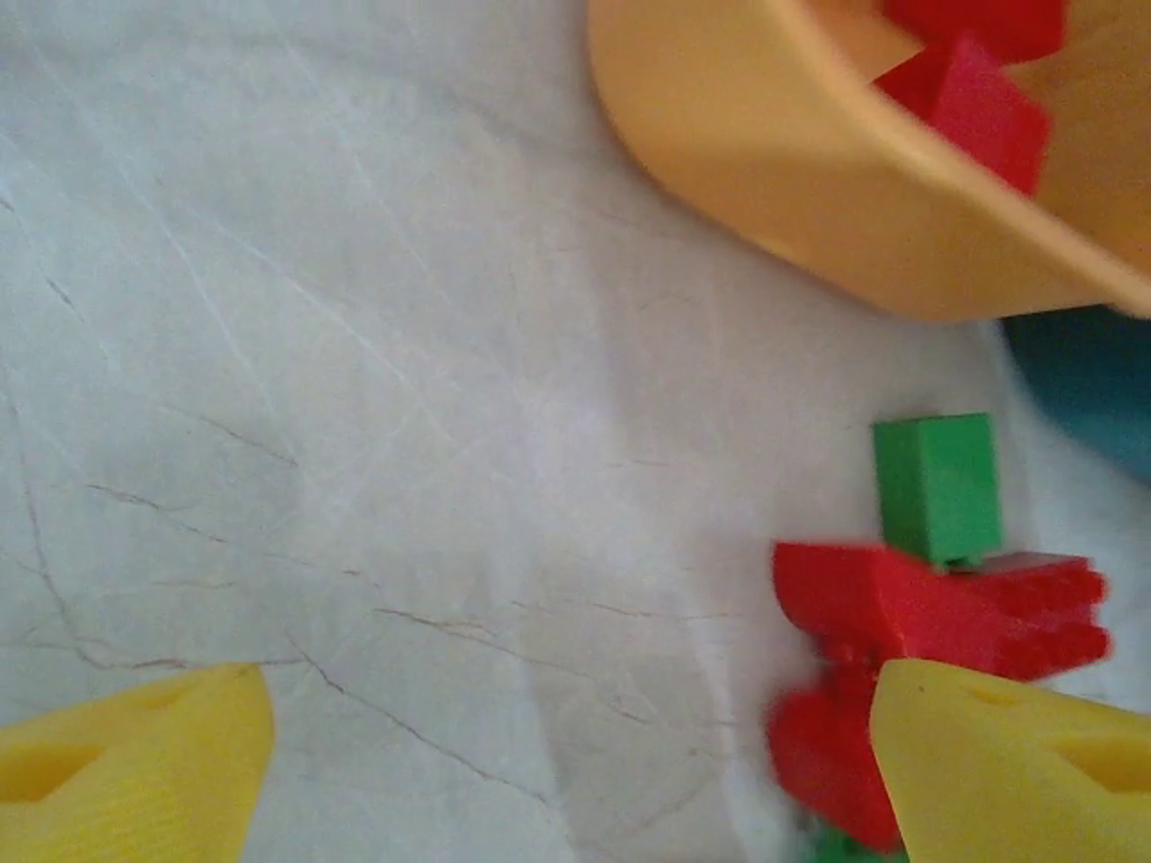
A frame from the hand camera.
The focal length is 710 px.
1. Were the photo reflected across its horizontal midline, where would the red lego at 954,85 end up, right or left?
Right
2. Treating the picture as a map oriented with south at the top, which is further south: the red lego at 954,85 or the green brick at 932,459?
The red lego
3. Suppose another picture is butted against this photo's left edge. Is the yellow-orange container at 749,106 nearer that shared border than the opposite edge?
No
